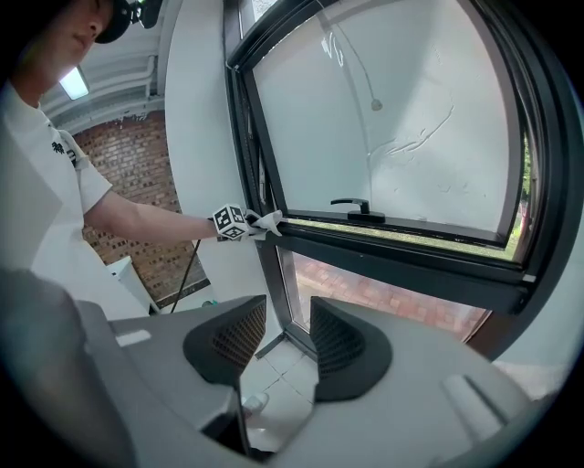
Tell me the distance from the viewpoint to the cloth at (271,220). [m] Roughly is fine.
Estimated at 0.46 m.
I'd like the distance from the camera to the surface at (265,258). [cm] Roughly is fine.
67 cm, roughly.
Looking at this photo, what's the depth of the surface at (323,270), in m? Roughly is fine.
Depth: 1.65 m.
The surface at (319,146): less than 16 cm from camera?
No
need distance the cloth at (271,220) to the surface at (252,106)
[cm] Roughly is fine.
Straight line: 47 cm.
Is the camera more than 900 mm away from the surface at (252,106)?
No
